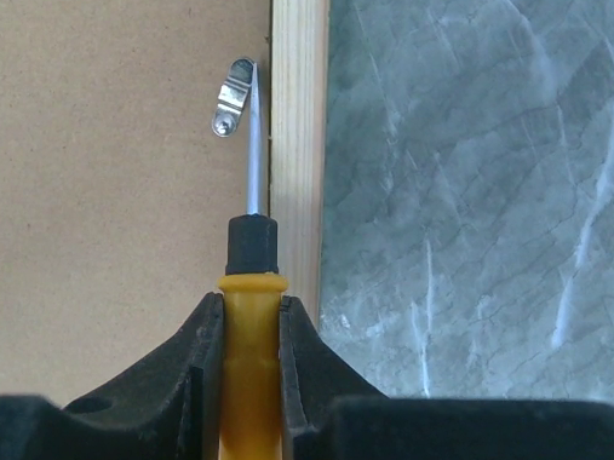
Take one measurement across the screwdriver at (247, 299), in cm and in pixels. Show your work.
True size ~ 1.4 cm
Edge pixels: (224, 299), (280, 299)
Size in pixels = 280 - 224 = 56 px
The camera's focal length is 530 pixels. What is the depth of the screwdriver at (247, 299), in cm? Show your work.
Depth = focal length * true size / size in pixels = 530 * 1.4 / 56 = 13.2 cm
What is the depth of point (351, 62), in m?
0.159
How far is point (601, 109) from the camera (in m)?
0.155
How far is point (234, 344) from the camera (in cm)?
12.7
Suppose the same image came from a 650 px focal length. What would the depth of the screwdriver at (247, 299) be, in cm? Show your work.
Depth = focal length * true size / size in pixels = 650 * 1.4 / 56 = 16.2 cm
